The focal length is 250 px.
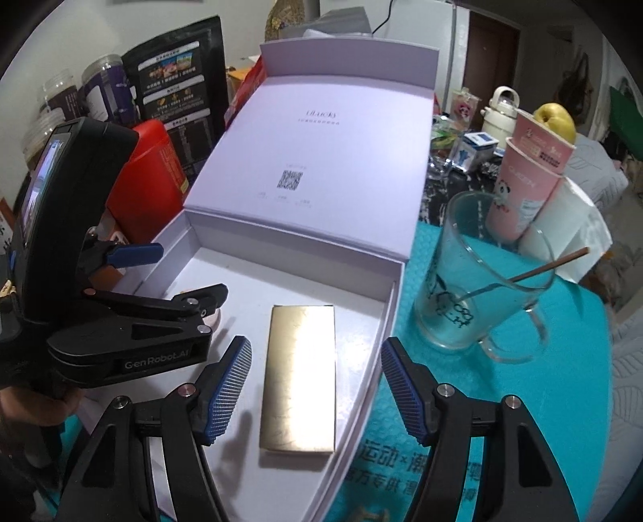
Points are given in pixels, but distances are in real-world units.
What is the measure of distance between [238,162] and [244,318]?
0.152 metres

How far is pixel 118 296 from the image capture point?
0.321ft

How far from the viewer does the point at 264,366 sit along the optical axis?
18.2 cm

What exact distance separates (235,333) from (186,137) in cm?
25.1

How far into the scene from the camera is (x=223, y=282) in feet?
0.761

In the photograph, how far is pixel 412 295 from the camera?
0.217m

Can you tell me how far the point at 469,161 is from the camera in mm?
360

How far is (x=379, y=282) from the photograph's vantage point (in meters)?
0.196

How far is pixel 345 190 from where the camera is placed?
18.9 cm

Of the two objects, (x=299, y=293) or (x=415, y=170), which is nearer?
(x=415, y=170)

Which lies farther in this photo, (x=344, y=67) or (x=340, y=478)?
(x=344, y=67)

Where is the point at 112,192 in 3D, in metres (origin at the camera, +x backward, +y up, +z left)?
(-0.175, 0.081, 0.203)

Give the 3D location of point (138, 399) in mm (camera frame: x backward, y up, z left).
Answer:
(-156, -111, 157)

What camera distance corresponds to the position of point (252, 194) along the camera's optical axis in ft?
0.676

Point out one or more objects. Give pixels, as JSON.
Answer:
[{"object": "teal bench cover", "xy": [555, 394]}]

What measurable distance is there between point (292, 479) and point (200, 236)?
9.66 inches

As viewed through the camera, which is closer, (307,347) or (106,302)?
(106,302)

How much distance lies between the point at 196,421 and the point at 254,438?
108 millimetres
